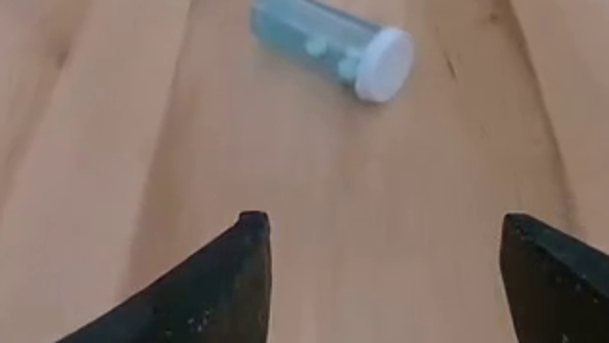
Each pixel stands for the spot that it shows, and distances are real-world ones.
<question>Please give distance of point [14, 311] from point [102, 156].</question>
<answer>around 5.8 centimetres</answer>
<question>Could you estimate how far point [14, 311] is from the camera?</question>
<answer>around 18.5 centimetres</answer>
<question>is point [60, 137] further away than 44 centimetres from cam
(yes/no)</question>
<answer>no</answer>
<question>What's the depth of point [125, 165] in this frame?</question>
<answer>around 21.6 centimetres</answer>
